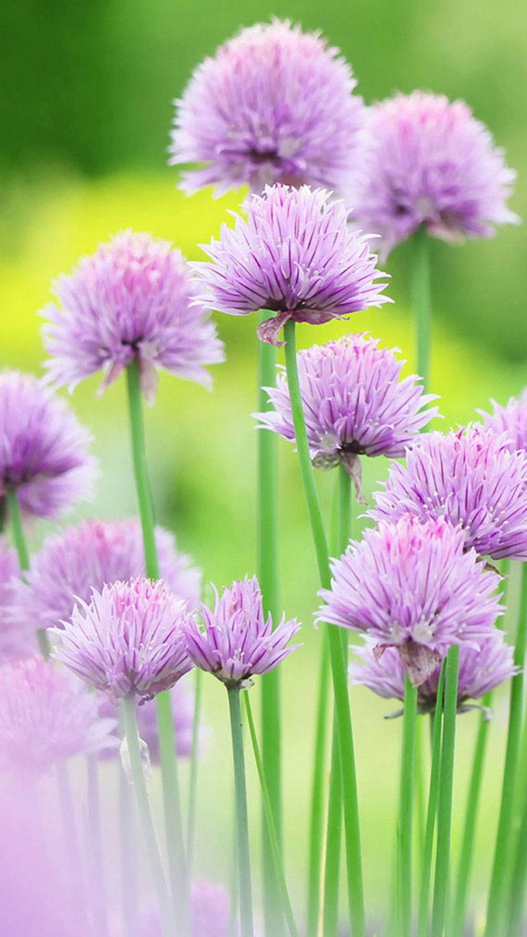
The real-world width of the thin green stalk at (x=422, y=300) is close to 0.4cm.
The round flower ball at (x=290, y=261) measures 3.1cm across.
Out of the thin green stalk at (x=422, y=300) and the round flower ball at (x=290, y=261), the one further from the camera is the thin green stalk.
